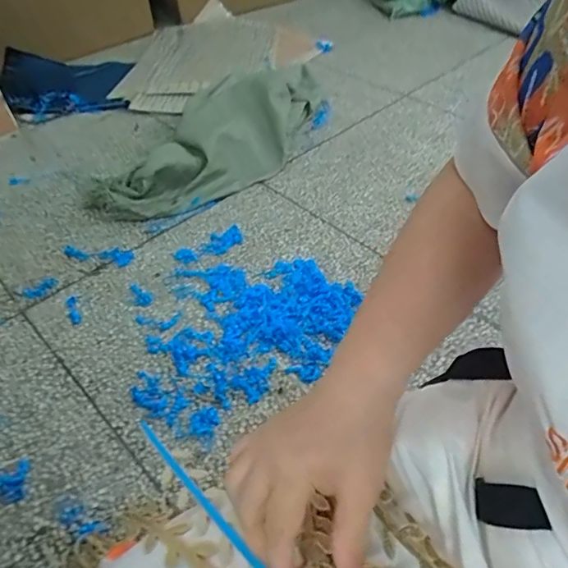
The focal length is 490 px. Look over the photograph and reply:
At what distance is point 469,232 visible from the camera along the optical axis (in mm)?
338

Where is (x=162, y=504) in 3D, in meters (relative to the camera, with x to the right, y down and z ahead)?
(-0.233, 0.421, 0.933)

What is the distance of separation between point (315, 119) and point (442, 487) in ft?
5.48

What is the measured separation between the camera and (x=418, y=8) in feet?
8.26

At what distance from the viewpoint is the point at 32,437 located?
1040 mm

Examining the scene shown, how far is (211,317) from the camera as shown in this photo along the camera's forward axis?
1230 millimetres

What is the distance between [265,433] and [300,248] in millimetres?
1087

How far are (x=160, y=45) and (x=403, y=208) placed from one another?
5.001 feet

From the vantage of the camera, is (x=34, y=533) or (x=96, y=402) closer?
(x=34, y=533)

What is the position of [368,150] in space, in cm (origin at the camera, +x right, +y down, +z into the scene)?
(29.2, -46.4, 169.8)

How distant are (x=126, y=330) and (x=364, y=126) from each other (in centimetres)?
114.7

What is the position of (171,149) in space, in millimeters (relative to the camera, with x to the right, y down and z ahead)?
(-345, -413, 1505)

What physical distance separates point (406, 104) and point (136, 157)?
1.06 m

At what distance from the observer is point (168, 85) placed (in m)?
2.04

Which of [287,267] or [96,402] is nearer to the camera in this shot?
[96,402]

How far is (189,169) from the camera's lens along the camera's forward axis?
154.5 centimetres

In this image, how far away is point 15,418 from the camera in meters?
1.08

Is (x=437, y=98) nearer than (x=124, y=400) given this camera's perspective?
No

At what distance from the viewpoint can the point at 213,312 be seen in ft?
4.07

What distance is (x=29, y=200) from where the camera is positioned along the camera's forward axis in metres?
1.62

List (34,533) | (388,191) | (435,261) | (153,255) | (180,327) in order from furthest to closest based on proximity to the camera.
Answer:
(388,191) > (153,255) > (180,327) > (34,533) > (435,261)

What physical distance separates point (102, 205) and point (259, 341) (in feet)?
2.37

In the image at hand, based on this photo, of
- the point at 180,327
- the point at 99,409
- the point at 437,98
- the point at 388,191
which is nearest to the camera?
the point at 99,409
